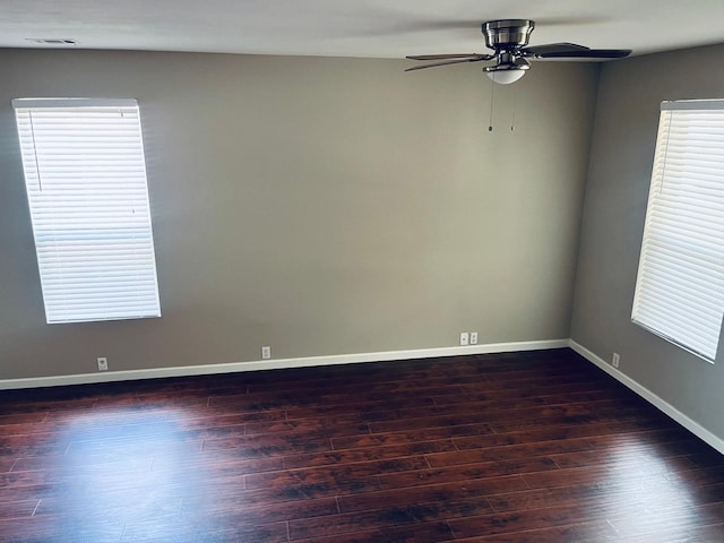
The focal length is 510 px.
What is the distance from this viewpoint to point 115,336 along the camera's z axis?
421 centimetres

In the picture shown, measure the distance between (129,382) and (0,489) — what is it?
1338mm

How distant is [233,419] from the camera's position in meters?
3.77

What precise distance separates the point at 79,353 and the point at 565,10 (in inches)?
165

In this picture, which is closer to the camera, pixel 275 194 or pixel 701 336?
pixel 701 336

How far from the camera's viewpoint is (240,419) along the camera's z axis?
12.4 feet

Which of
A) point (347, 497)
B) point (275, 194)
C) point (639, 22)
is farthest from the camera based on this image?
point (275, 194)

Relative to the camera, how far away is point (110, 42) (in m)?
3.26

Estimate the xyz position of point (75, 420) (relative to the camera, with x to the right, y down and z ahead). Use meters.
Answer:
(-2.11, 1.09, 3.73)

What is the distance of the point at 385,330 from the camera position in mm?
4656

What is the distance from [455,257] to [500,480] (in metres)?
2.02

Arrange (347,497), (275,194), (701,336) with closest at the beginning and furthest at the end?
(347,497), (701,336), (275,194)

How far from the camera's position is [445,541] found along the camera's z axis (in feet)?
8.70

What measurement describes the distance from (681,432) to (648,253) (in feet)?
4.36

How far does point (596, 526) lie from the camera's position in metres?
2.76

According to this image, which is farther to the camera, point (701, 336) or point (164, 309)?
point (164, 309)

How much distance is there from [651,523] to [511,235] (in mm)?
2518

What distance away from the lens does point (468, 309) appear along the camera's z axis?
15.5 ft

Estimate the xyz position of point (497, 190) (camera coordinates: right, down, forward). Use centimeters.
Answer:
(119, -71, 449)

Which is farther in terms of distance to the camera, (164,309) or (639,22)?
(164,309)

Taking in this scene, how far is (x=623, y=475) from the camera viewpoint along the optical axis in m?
3.16

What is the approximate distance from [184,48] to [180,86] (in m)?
0.38

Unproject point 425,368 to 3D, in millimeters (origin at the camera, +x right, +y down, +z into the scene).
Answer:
(577, 873, 4586)
